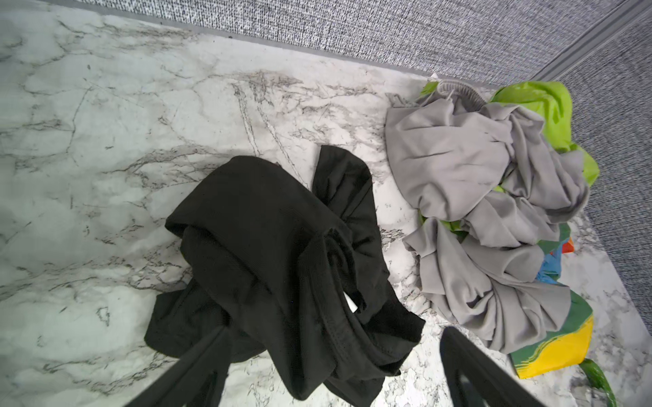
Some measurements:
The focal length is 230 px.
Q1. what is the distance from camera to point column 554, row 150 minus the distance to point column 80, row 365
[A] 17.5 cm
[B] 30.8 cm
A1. A

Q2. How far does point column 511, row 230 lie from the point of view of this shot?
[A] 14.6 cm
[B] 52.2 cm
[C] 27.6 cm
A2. C

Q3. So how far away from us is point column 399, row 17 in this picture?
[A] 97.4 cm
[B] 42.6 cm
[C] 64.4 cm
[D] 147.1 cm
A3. B

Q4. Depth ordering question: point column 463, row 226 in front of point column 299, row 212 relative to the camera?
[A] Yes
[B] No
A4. B

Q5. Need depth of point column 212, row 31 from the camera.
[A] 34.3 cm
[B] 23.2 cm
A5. A

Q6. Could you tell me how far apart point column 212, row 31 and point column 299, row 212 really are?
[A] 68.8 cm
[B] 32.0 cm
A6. B

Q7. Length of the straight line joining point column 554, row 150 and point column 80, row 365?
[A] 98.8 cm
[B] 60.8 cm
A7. B

